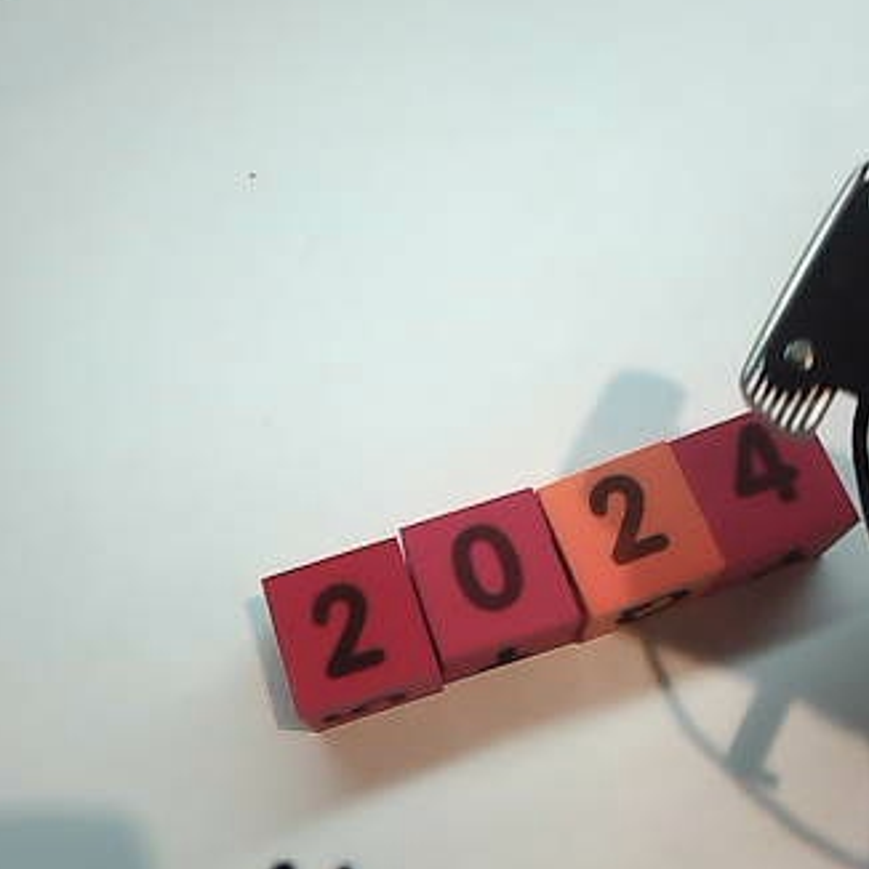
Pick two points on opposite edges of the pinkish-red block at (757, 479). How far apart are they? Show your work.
Physical size ≈ 5.4 cm
Edge pixels: (737, 419), (787, 563)
Size in pixels = √((787 - 737)² + (563 - 419)²) = 152 px
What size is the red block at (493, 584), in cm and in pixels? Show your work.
Physical size ≈ 5.4 cm
Edge pixels: (469, 510), (517, 656)
Size in pixels = √((517 - 469)² + (656 - 510)²) = 154 px
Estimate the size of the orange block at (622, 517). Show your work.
Physical size ≈ 5.4 cm
Edge pixels: (602, 464), (658, 608)
Size in pixels = √((658 - 602)² + (608 - 464)²) = 155 px
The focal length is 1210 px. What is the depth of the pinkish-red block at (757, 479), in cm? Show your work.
Distance from the camera = focal length × physical size / size in pixels = 1210 × 5.4 / 152 = 43.0 cm
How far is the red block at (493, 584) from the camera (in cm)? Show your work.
Distance from the camera = focal length × physical size / size in pixels = 1210 × 5.4 / 154 = 42.4 cm
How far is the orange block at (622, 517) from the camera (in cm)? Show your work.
Distance from the camera = focal length × physical size / size in pixels = 1210 × 5.4 / 155 = 42.2 cm
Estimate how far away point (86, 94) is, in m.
0.561
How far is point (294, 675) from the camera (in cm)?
41.3
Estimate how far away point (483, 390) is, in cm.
50.1
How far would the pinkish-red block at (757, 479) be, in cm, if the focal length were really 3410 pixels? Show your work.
Distance from the camera = focal length × physical size / size in pixels = 3410 × 5.4 / 152 = 121.1 cm
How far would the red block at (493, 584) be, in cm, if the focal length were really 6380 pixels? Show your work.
Distance from the camera = focal length × physical size / size in pixels = 6380 × 5.4 / 154 = 223.7 cm
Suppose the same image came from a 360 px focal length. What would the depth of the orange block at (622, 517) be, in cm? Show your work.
Distance from the camera = focal length × physical size / size in pixels = 360 × 5.4 / 155 = 12.5 cm
